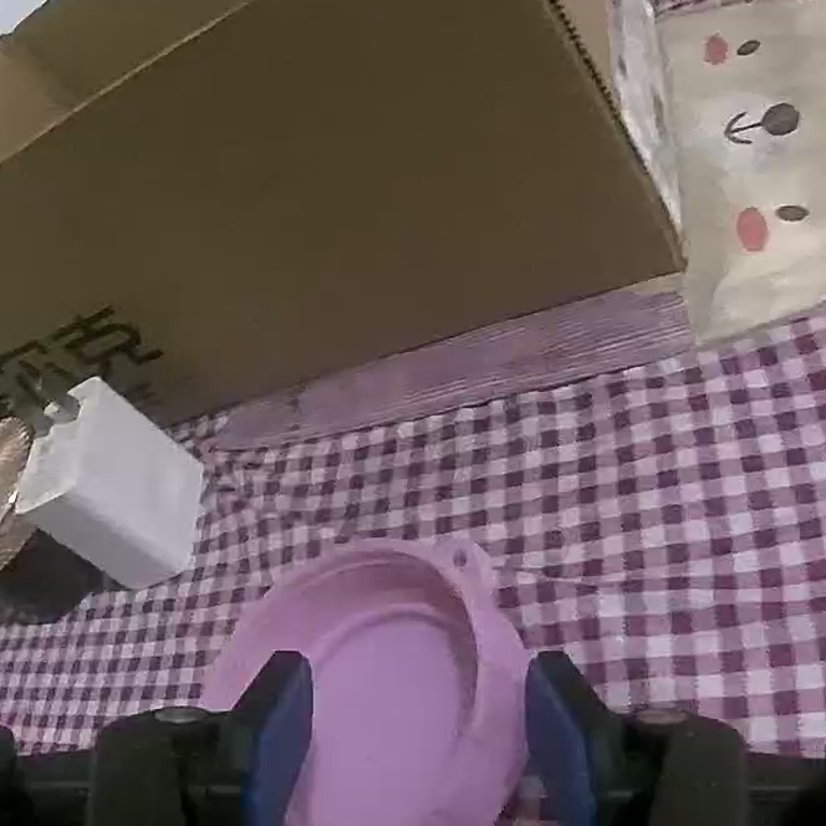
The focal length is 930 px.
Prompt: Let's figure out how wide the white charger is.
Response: ~53mm

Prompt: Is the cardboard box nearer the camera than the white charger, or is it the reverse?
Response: the cardboard box

